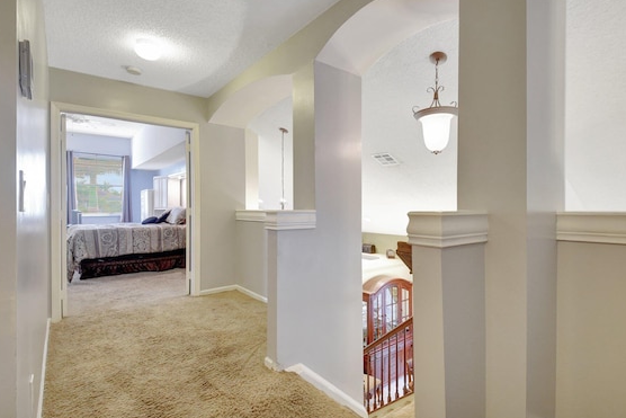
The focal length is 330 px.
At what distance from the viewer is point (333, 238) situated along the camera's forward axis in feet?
8.05

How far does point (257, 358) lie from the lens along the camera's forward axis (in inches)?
87.3

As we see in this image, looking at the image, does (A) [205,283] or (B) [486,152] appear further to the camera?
(A) [205,283]

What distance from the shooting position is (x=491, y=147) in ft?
4.58

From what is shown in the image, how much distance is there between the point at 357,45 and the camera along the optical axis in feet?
7.84

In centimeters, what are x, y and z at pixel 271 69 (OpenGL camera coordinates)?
(-36, 124, -291)

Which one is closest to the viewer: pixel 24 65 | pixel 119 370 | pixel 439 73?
pixel 24 65

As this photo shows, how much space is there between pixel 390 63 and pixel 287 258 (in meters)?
2.21

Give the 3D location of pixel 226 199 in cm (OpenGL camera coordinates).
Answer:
(-103, 11, -400)

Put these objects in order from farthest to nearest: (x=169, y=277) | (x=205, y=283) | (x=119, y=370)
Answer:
(x=169, y=277)
(x=205, y=283)
(x=119, y=370)

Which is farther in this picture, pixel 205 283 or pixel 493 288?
pixel 205 283

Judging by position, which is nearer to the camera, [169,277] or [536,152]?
[536,152]

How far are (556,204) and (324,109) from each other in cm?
158

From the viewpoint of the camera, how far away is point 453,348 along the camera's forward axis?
1277 mm

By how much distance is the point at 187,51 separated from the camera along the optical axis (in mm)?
2866

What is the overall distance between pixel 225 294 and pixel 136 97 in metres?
2.35

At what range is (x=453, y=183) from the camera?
15.1ft

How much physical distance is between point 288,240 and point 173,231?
4.04m

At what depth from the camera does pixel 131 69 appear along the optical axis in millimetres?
3173

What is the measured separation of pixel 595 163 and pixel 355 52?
272 cm

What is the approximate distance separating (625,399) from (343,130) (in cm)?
212

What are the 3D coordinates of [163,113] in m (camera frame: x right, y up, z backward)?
(-1.66, 1.07, -3.72)

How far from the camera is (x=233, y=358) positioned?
2.22 metres
